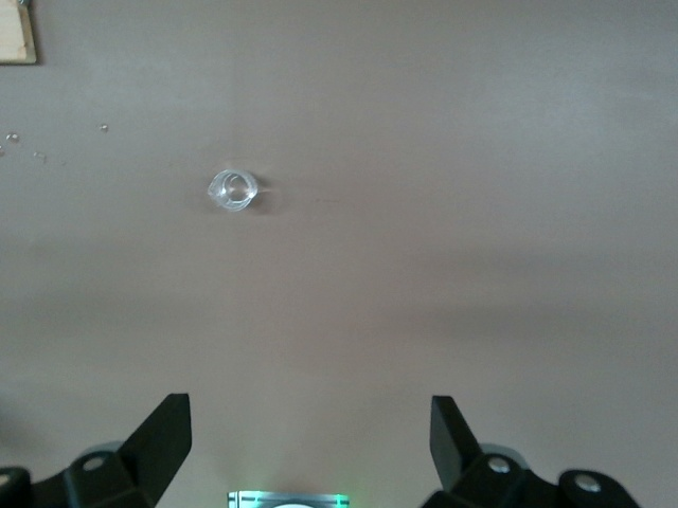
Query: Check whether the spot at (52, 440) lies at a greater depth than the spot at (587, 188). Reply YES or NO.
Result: YES
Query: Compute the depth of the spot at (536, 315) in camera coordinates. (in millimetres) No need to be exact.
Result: Somewhere near 592 millimeters.
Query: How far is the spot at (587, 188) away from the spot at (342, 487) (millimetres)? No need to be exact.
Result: It comes to 584 millimeters.
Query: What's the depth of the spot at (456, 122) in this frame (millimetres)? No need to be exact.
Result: 522 millimeters.
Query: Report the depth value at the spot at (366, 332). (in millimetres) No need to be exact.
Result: Its depth is about 595 millimeters.
